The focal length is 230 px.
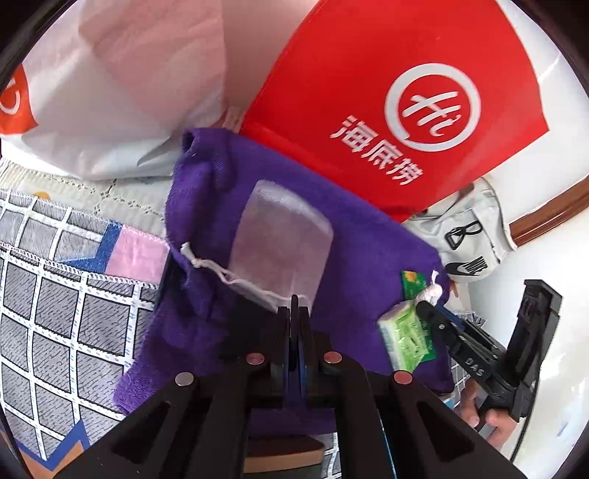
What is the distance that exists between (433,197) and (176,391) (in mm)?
272

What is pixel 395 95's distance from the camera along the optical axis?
0.386 feet

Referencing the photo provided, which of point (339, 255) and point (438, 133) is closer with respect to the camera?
point (438, 133)

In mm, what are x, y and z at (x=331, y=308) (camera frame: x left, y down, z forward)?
(-36, 47, 194)

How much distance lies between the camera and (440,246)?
0.284 meters

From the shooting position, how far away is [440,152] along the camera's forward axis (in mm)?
154

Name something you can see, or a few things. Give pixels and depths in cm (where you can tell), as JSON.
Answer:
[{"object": "sheer drawstring pouch", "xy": [280, 240], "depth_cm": 18.0}, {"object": "light green tissue pack", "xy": [405, 339], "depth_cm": 20.1}, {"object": "grey checked blanket", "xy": [55, 313]}, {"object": "purple towel", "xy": [368, 265], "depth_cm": 24.1}, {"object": "white plastic bag", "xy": [110, 81]}, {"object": "red paper bag", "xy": [405, 111], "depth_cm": 12.7}]

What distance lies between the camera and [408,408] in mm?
48

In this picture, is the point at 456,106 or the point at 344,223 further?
the point at 344,223

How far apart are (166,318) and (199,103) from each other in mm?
137

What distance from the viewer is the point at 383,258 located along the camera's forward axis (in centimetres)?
26.0

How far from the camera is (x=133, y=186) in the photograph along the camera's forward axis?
139 millimetres

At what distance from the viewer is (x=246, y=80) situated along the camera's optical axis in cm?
18.2

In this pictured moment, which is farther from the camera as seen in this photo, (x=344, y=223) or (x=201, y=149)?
(x=344, y=223)

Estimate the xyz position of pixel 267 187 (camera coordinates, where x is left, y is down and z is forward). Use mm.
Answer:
(20, -59, 187)

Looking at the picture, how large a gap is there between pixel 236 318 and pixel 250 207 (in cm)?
8.7

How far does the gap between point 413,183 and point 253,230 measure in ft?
0.533

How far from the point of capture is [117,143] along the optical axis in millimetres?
95
